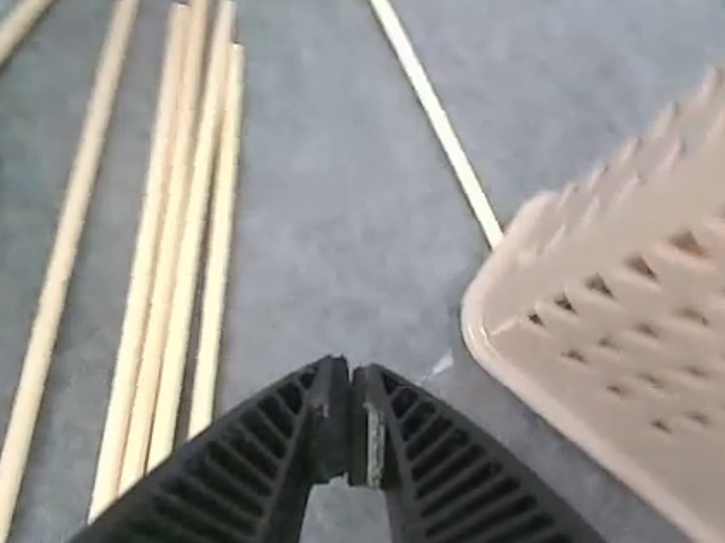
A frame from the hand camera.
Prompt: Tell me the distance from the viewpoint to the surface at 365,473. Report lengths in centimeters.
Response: The camera is 12.5 cm from the surface at 365,473.

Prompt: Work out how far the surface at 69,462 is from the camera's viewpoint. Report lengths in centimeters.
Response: 20.7 cm, roughly.

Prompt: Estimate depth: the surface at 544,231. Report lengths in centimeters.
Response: Roughly 23.0 cm.

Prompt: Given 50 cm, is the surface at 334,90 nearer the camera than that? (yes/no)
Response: Yes

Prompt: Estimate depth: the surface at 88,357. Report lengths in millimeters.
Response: Roughly 217 mm from the viewpoint.

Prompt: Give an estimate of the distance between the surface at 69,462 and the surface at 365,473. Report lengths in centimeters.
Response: It comes to 11.3 cm.

